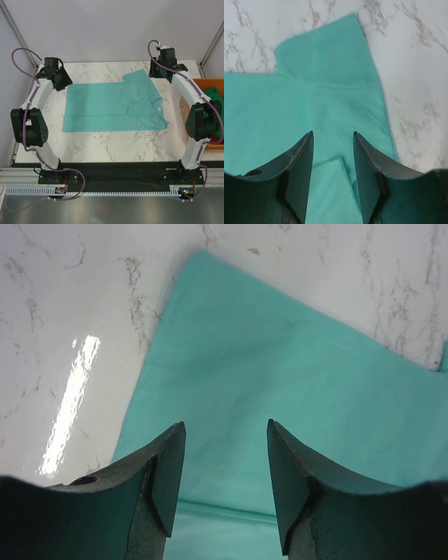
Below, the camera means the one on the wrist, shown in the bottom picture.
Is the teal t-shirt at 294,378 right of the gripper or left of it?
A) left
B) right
B) right
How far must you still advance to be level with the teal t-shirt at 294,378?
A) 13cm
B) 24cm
A) 13cm
